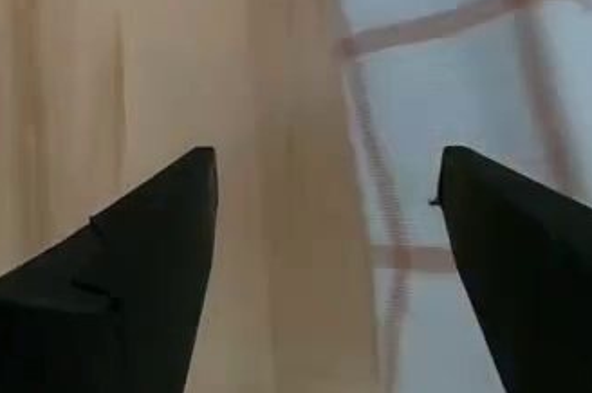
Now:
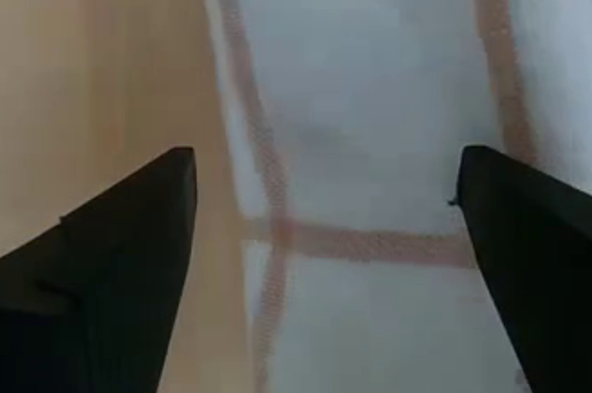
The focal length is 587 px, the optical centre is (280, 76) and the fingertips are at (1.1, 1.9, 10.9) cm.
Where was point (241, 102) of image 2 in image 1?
[368, 160]
